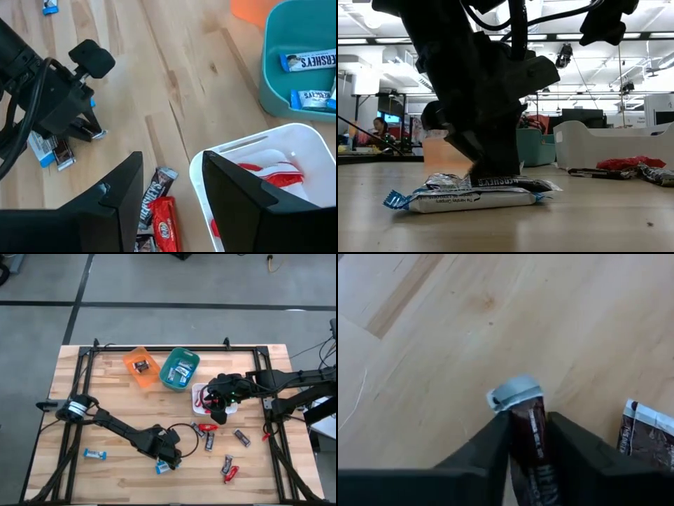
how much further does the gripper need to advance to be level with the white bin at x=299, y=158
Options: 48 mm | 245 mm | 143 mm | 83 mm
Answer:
143 mm
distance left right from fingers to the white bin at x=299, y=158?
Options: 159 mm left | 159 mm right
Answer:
159 mm right
